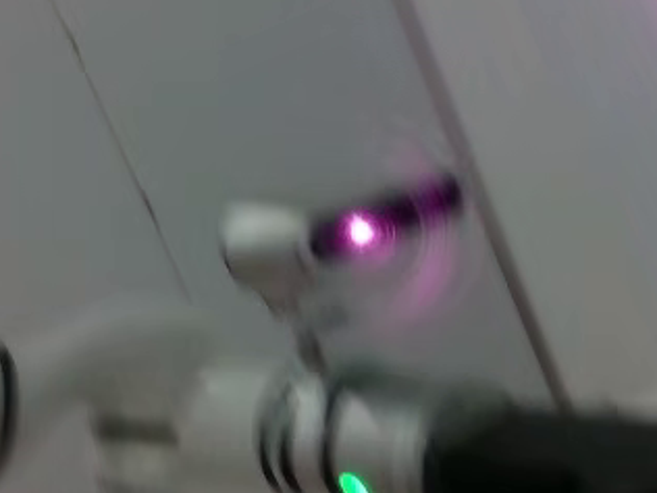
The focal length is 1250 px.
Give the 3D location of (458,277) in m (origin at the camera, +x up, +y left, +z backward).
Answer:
(-0.037, -0.152, -1.469)

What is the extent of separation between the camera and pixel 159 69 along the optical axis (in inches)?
53.85

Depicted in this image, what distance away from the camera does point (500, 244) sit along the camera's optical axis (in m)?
1.446

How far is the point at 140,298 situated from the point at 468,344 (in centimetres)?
38.8

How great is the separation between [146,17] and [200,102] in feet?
0.352

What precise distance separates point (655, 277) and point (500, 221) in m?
0.351

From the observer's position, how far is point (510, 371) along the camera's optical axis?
58.93 inches

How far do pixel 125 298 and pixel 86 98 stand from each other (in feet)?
0.735

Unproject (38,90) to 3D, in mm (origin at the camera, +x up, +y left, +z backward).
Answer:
(168, 310, -1358)

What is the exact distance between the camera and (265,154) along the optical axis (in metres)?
1.395

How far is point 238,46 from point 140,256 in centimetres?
25.6

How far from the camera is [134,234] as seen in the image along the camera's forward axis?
139.4cm

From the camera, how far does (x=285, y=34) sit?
137.5 centimetres

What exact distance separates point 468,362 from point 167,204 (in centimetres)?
40.3

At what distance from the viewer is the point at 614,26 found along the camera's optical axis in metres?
0.925

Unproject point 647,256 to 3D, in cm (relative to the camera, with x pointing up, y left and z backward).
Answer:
(-0.9, -27.5, -107.9)

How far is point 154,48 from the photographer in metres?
1.364

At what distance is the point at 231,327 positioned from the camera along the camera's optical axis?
4.650 feet
